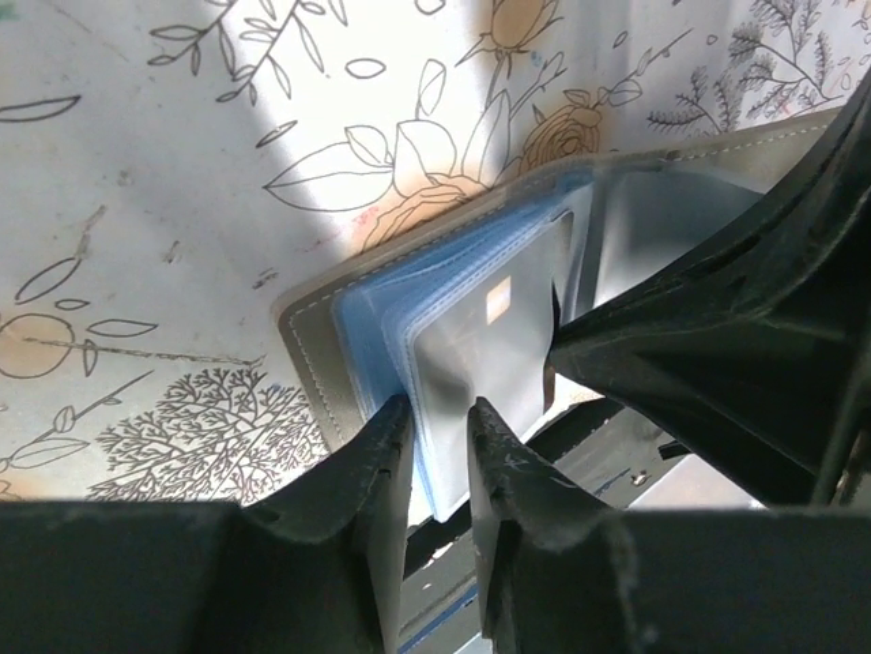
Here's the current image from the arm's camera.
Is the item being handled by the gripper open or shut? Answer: Open
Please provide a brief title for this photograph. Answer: Gripper Handling a Wallet-Like Holder on Floral Fabric
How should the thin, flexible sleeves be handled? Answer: Grip them gently and avoid creasing them.
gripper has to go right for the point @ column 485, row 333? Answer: yes
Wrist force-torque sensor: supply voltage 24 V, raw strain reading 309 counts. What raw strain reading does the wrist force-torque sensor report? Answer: 309 counts
